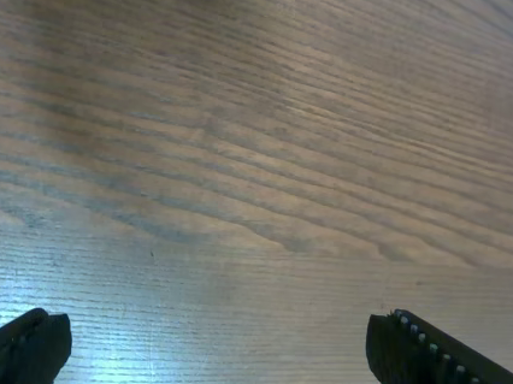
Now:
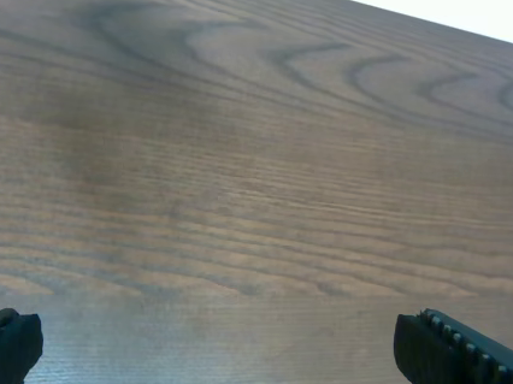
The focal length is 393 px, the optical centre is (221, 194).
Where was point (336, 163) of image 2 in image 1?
[438, 85]
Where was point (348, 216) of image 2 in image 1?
[435, 161]
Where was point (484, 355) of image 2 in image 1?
on the gripper
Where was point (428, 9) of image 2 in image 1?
out of view
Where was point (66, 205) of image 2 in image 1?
[51, 94]
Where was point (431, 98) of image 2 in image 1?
out of view
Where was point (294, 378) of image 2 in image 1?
[328, 353]
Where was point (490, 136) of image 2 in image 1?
out of view
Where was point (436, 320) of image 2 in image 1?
on the gripper
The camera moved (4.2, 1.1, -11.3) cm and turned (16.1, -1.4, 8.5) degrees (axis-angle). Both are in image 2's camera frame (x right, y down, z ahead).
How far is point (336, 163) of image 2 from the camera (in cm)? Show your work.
Match in image 1: (438, 85)
Lens distortion: small
Corrected for the turn = (438, 85) rotated by (-16.1, 1.4, -8.5) degrees = (430, 167)
Disparity in x = 430 - 336 = 94 px
Pixels from centre = 430 - 221 = 209 px
Depth = (focal length × move right - pixels from centre × move ahead) / disparity = (393 × 4.2 - 209 × (-11.3)) / 94 = (1650.6 - (-2361.7)) / 94 = 4012.3 / 94 = 42.7 cm
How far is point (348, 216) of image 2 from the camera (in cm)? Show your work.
Match in image 1: (435, 161)
Lens distortion: small
Corrected for the turn = (435, 161) rotated by (-16.1, 1.4, -8.5) degrees = (450, 239)
Disparity in x = 450 - 348 = 102 px
Pixels from centre = 450 - 221 = 229 px
Depth = (focal length × move right - pixels from centre × move ahead) / disparity = (393 × 4.2 - 229 × (-11.3)) / 102 = (1650.6 - (-2587.7)) / 102 = 4238.3 / 102 = 41.6 cm
